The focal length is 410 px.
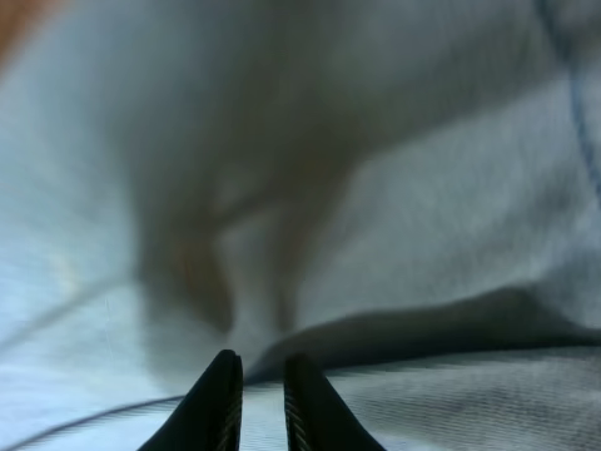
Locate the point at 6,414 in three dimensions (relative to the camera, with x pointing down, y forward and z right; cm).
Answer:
(6.8, 13.5, -10.5)

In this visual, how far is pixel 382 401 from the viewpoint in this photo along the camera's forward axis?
0.12 meters

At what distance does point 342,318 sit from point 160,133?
64 millimetres

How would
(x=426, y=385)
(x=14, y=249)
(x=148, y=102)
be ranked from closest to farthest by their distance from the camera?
(x=148, y=102) < (x=14, y=249) < (x=426, y=385)

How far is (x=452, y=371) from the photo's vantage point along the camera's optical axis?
11.6 centimetres

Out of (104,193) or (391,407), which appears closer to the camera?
(104,193)

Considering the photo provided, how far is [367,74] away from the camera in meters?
0.07

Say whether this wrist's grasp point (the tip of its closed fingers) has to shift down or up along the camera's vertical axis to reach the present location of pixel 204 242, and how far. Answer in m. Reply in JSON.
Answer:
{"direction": "up", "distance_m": 0.030}

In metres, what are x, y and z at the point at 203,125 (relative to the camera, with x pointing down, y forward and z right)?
(-0.020, 0.079, -0.019)

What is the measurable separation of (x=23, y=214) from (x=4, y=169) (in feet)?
0.04

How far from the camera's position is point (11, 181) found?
0.09 metres

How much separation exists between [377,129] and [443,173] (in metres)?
0.02

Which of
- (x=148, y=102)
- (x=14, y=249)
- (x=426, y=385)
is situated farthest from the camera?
(x=426, y=385)

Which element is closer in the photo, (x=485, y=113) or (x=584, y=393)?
(x=485, y=113)

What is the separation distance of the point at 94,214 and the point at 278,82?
2.08 inches

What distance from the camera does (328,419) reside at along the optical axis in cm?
6.3

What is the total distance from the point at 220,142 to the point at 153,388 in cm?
8.8

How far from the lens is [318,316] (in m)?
0.11

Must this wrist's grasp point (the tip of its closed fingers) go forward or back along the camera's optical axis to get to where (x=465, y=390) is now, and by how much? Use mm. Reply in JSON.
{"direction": "forward", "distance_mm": 26}

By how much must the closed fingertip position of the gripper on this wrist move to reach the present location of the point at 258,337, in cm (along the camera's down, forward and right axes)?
(-0.4, 1.7, -0.2)

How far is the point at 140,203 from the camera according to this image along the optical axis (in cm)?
8.9

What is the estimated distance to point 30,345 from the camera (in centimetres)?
11.6

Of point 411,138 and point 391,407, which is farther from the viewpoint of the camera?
point 391,407

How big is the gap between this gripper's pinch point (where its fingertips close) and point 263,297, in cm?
1.9

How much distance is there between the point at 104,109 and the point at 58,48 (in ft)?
0.04

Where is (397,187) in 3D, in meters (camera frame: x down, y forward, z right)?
(-0.008, 0.087, 0.020)

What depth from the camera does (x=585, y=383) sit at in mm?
116
